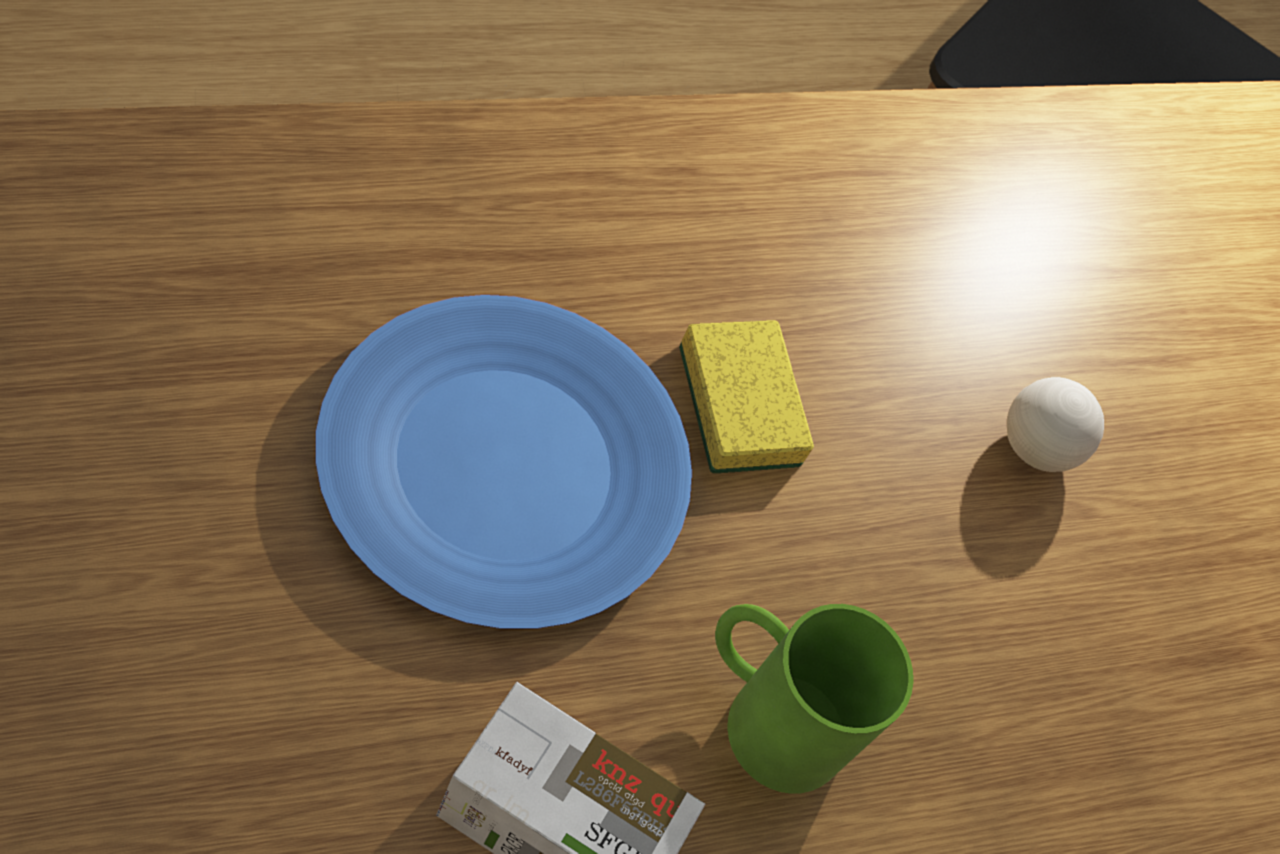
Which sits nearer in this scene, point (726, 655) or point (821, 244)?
point (726, 655)

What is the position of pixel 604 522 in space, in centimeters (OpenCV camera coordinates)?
(-2.3, 6.2, 101.2)

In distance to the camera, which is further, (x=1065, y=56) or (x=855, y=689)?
(x=1065, y=56)

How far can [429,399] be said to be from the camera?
3.377 ft

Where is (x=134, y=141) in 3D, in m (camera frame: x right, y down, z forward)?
(-0.350, -0.198, 1.082)

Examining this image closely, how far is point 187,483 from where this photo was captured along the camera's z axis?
964mm

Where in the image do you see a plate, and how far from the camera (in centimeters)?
(503,461), 101.9 centimeters

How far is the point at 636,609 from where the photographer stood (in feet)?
3.256

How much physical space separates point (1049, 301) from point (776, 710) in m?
0.472

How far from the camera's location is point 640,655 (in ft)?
3.207

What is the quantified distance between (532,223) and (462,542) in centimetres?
26.4

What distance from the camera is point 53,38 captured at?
221.3 centimetres

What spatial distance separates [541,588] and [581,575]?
2.8 cm

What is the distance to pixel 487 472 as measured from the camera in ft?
3.321

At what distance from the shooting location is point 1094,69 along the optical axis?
1.995 m

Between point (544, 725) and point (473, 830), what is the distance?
7.9 cm

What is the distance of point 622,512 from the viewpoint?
3.332 feet

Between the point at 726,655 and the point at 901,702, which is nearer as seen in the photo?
the point at 901,702

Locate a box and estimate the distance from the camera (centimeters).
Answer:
[561, 789], 84.5 centimeters
